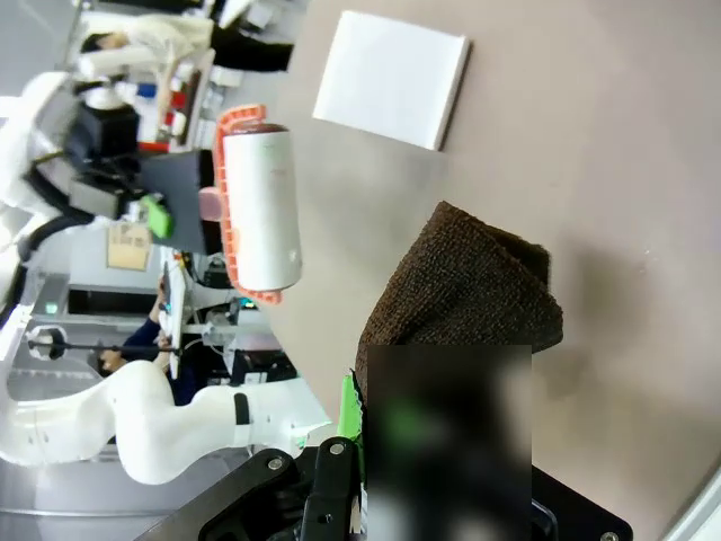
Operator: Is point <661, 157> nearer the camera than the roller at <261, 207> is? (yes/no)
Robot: Yes.
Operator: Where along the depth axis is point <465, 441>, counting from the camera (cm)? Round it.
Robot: About 9 cm.
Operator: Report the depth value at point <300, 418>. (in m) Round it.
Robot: About 0.69 m.
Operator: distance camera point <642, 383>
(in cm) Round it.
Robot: About 19 cm.
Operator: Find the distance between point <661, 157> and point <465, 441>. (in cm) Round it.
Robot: About 20 cm.
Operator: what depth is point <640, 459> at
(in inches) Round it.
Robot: About 7 in.
